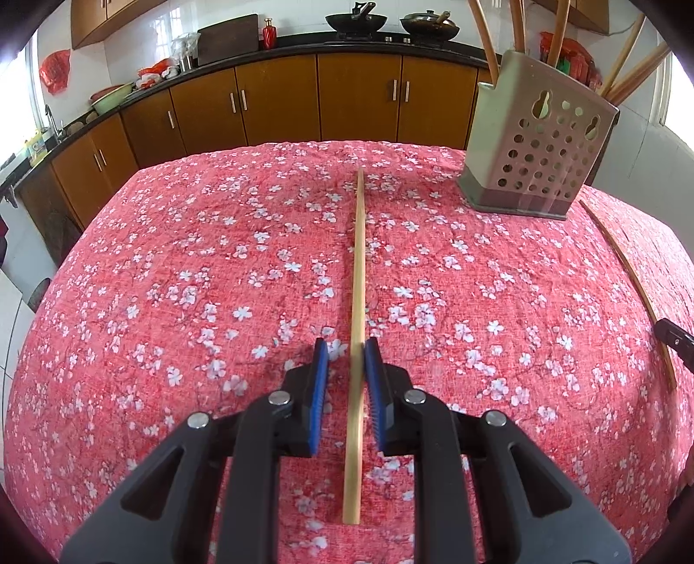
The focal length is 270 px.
**Identify whichever of the pale chopstick seen at (358, 277) and the surface at (560, 238) lies farther from the camera.**
the surface at (560, 238)

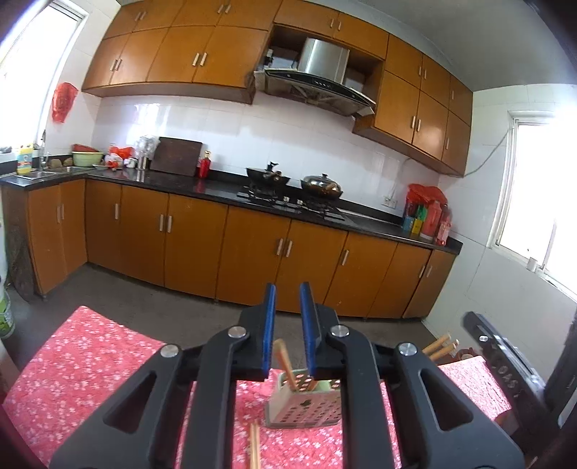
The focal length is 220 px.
**Identify whichever of the surface at (198, 137) and the perforated utensil holder seen at (305, 406) lies farther from the camera.**
the surface at (198, 137)

